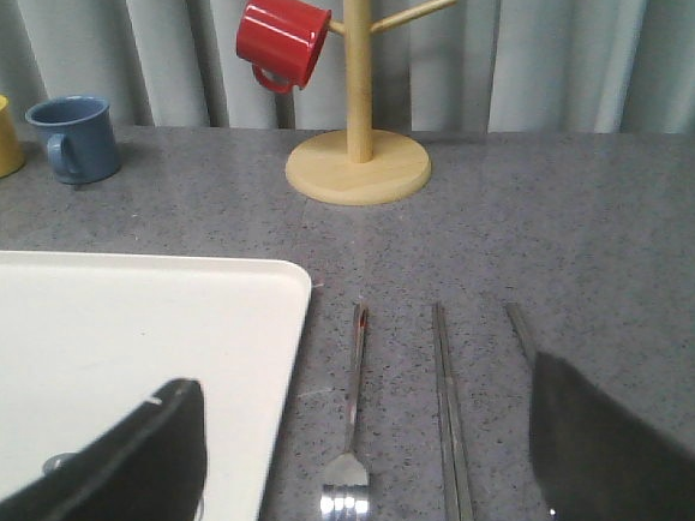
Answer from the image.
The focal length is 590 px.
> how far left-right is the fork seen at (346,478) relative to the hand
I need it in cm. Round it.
Left: 1 cm.
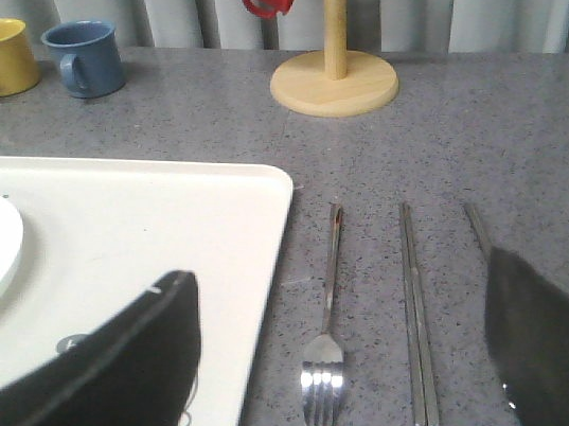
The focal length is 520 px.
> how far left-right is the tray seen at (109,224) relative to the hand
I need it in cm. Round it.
Left: 19 cm.
